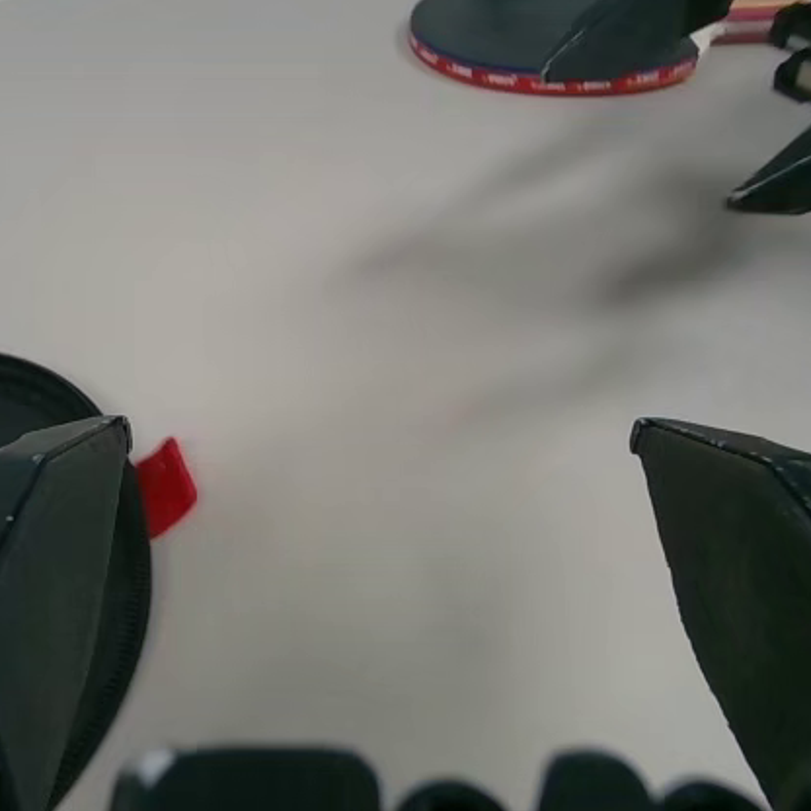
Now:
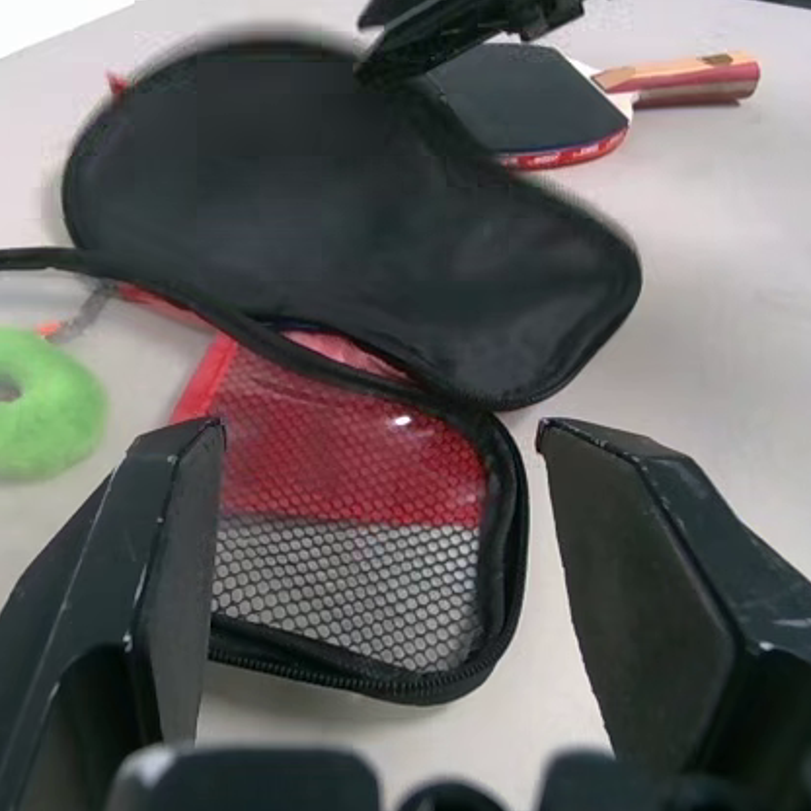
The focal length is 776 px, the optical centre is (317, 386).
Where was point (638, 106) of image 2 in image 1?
[722, 40]
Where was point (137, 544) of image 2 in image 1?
on the gripper
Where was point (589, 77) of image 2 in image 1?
hidden
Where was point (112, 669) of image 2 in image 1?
on the gripper
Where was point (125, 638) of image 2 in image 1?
on the gripper
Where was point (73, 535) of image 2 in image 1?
on the gripper
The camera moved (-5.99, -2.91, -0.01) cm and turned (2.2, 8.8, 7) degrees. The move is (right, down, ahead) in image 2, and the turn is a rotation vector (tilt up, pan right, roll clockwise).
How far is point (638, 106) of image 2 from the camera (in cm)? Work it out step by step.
In image 1: (722, 40)
Lens distortion: too large to triangulate
Depth by eye ≈ 46.6 cm
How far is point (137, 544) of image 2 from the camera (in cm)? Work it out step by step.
In image 1: it moves with the camera, so can't triangulate
Depth by eye ≈ 6.8 cm
